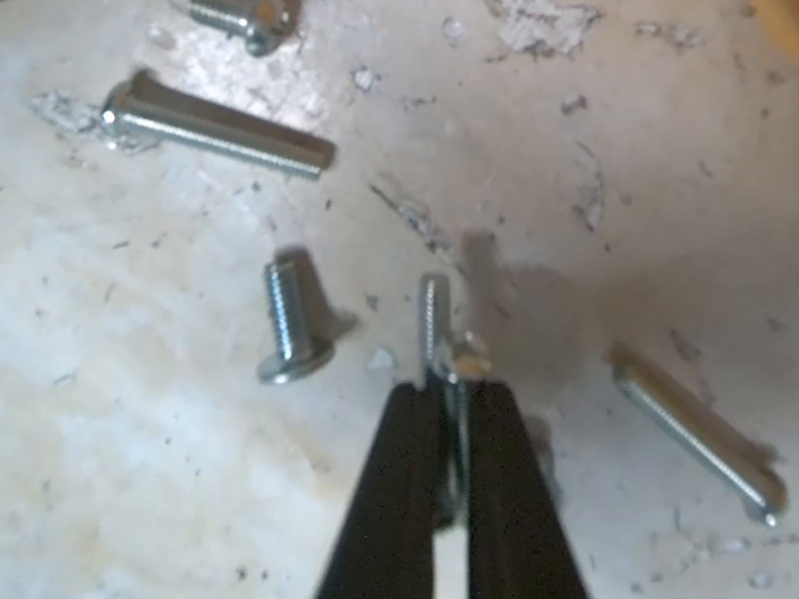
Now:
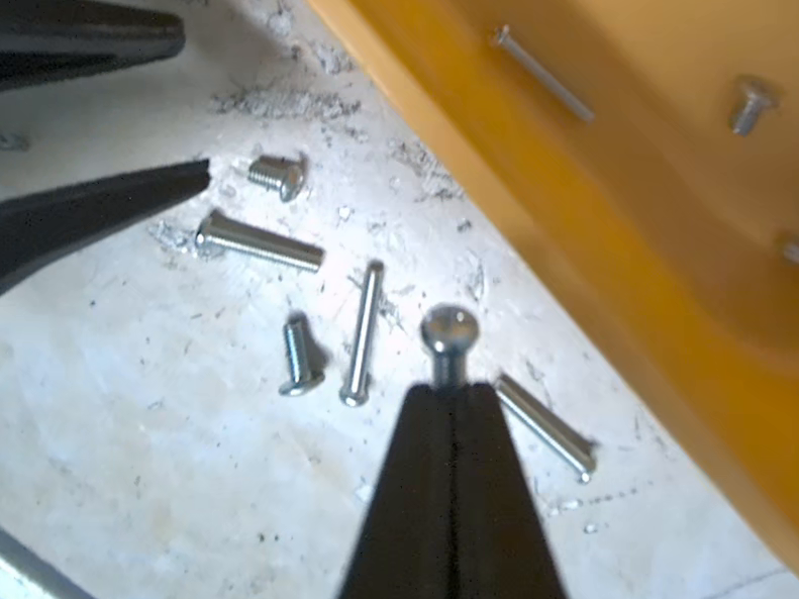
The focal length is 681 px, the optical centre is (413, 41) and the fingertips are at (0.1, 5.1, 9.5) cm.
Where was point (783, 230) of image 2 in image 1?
out of view
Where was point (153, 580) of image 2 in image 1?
out of view
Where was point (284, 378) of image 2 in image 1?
[268, 349]
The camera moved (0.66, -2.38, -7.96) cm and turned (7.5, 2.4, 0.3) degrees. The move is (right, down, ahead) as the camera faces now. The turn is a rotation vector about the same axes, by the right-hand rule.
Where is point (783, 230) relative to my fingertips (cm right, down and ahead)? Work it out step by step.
Same point in image 1: out of view, so can't triangulate
Depth ≈ 17.8 cm
Right of the camera ≈ 9.7 cm
Down from the camera ≈ 4.6 cm
From the fingertips = (right, down, depth) - fingertips = (9.7, 4.6, 17.8) - (0.1, 5.1, 9.5) = (9.6, -0.5, 8.3) cm
Would closing now pinch that exact spot? no
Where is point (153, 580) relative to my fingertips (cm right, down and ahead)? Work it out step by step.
Same point in image 1: out of view, so can't triangulate
Depth ≈ 18.6 cm
Right of the camera ≈ -7.2 cm
Down from the camera ≈ 13.8 cm
From the fingertips = (right, down, depth) - fingertips = (-7.2, 13.8, 18.6) - (0.1, 5.1, 9.5) = (-7.3, 8.7, 9.1) cm
Would closing now pinch that exact spot? no
